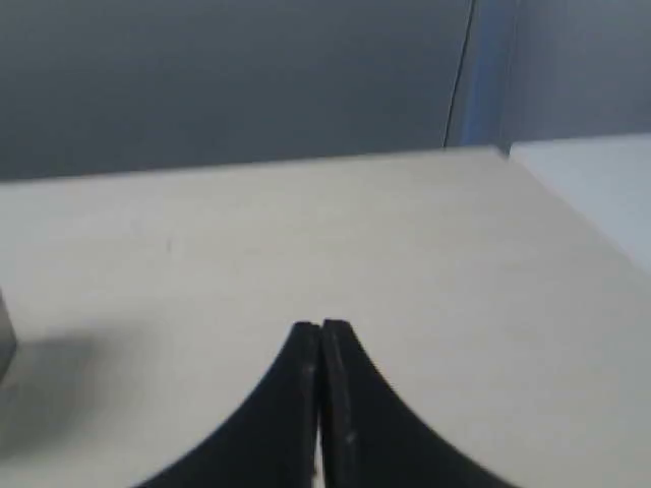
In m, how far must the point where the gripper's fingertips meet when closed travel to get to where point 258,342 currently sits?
0.29

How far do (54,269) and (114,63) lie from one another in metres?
0.48

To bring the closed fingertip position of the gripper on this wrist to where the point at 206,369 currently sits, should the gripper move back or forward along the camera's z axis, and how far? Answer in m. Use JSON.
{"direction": "forward", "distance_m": 0.254}

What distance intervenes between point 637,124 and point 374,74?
0.47 metres

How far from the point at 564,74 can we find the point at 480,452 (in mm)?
780

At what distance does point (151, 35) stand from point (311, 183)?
0.41 meters

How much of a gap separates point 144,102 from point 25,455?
2.201ft

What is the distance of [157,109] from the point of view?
88.0 centimetres

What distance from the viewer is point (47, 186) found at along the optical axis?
0.63 meters

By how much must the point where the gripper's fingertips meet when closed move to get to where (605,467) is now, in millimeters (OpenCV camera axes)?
(171, 116, 185)

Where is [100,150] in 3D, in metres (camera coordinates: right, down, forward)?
(-0.401, -0.130, 0.905)

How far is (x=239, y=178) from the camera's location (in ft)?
2.13

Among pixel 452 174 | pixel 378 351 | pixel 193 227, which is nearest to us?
pixel 378 351

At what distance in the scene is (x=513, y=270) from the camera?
475 mm

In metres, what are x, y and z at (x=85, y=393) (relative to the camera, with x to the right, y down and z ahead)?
(-0.168, 0.121, 0.357)

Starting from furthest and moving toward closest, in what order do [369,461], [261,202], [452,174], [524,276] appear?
[452,174]
[261,202]
[524,276]
[369,461]

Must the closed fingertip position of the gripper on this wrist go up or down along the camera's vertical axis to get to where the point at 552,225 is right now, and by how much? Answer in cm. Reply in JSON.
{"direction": "up", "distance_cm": 3.0}

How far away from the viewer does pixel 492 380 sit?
1.192 feet

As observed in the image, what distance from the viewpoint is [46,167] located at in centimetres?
90.9

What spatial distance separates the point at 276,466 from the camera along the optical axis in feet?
0.21

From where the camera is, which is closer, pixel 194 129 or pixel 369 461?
pixel 369 461

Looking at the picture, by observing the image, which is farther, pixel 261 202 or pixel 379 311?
pixel 261 202

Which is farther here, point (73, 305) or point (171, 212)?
point (171, 212)

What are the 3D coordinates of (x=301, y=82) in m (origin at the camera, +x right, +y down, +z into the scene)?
(-0.040, -0.249, 0.891)

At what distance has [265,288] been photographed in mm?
455

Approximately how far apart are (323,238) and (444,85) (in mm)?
530

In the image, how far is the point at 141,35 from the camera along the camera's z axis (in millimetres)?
821
